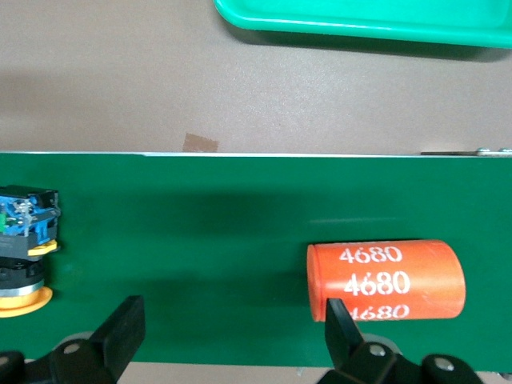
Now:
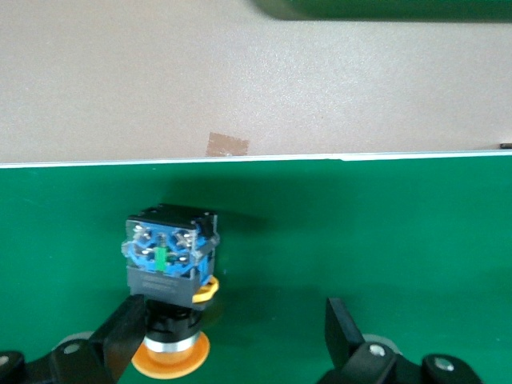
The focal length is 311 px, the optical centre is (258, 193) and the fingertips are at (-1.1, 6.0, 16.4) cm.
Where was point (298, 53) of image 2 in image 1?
[261, 71]
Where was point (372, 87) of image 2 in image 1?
[320, 102]
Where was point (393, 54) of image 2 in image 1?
[337, 76]
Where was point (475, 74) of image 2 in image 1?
[401, 95]
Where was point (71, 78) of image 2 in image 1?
[69, 83]
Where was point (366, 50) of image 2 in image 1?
[316, 72]
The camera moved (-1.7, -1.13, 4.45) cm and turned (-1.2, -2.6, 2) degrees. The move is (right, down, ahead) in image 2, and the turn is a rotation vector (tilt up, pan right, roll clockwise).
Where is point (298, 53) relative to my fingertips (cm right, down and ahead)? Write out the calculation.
Match in image 1: (261, 71)
Lens distortion: small
Corrected for the turn = (261, 71) rotated by (1.2, 2.6, -2) degrees = (271, 63)
Disparity in x = 271 - 298 = -27 px
Pixels from centre = 271 - 258 = 13 px
Depth = (focal length × move right - pixels from centre × move ahead) / disparity = (311 × (-1.7) - 13 × 4.45) / (-27) = (-528.7 - 57.85) / (-27) = -586.55 / (-27) = 21.7 cm
Right of the camera ≈ 2.9 cm
Down from the camera ≈ -9.9 cm
Offset = (right, down, depth) - fingertips = (2.9, -9.9, 21.7) - (-1.1, 6.0, 16.4) = (4.0, -15.9, 5.3) cm
Would closing now pinch that exact spot? no
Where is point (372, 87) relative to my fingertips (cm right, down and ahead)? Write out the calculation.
Match in image 1: (320, 102)
Lens distortion: small
Corrected for the turn = (320, 102) rotated by (1.2, 2.6, -2) degrees = (332, 92)
Disparity in x = 332 - 372 = -40 px
Pixels from centre = 332 - 258 = 74 px
Depth = (focal length × move right - pixels from centre × move ahead) / disparity = (311 × (-1.7) - 74 × 4.45) / (-40) = (-528.7 - 329.3) / (-40) = -858 / (-40) = 21.4 cm
Right of the camera = (x - centre x) × depth / focal length = (372 - 258) × 21.4 / 311 = 7.8 cm
Down from the camera = (y - centre y) × depth / focal length = (87 - 193) × 21.4 / 311 = -7.3 cm
Offset = (right, down, depth) - fingertips = (7.8, -7.3, 21.4) - (-1.1, 6.0, 16.4) = (8.9, -13.3, 5.0) cm
Would closing now pinch that exact spot? no
